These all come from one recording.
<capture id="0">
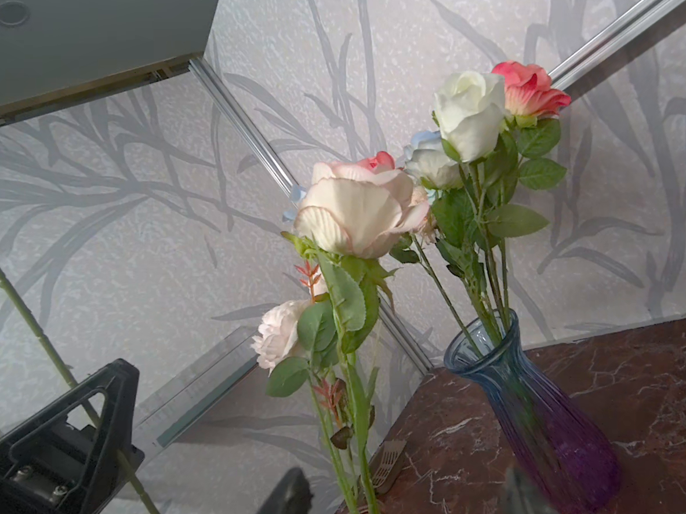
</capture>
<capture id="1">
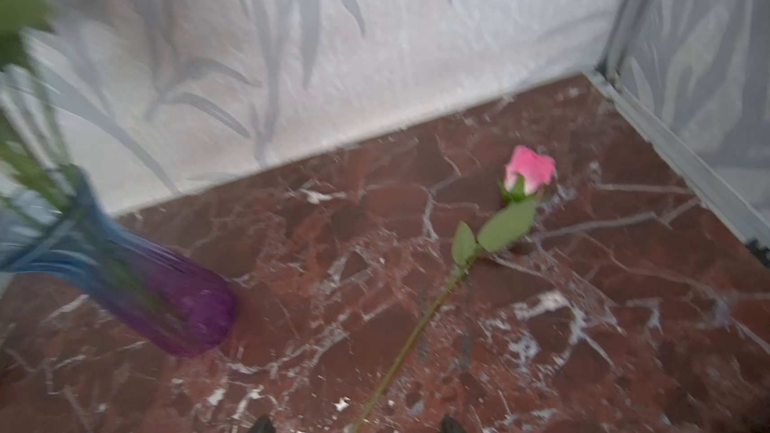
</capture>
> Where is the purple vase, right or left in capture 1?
Left
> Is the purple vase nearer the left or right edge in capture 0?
Right
